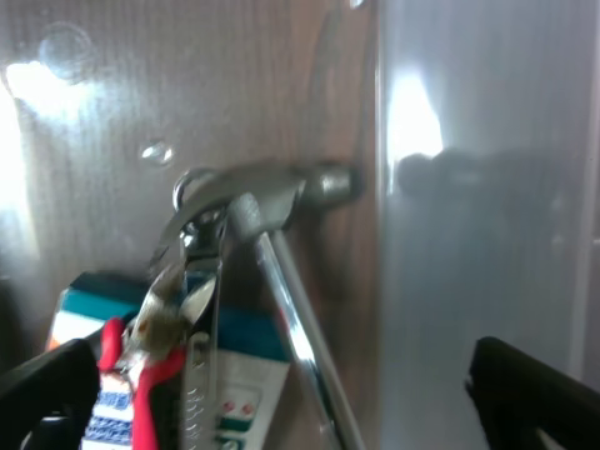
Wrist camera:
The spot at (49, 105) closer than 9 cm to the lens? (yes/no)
No

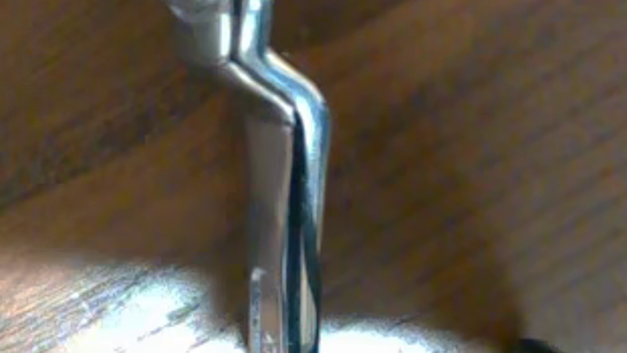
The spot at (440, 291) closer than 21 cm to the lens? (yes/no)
Yes

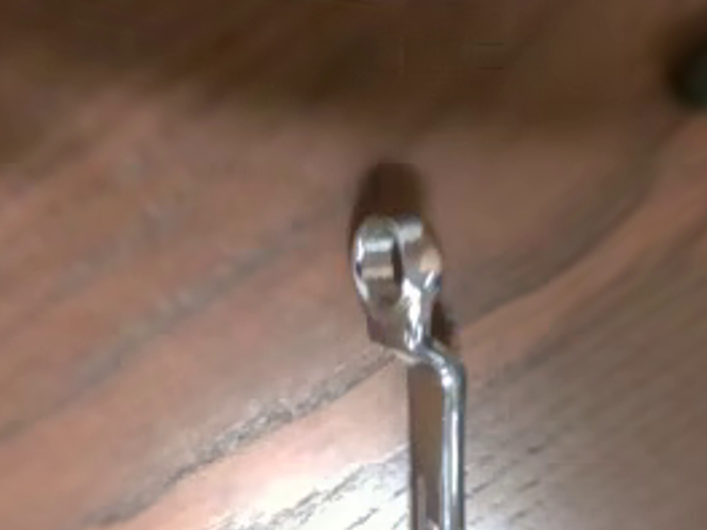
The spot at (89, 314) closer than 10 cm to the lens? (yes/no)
No

